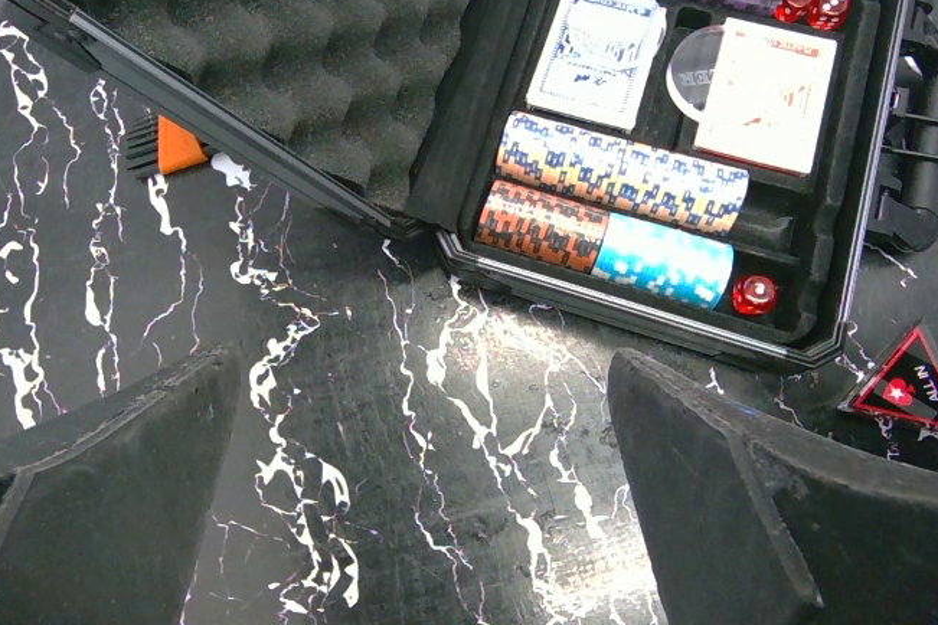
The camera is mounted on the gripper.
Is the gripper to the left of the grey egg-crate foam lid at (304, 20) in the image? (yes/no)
no

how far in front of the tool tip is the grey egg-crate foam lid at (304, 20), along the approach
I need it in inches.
The grey egg-crate foam lid at (304, 20) is 7.8 inches ahead.

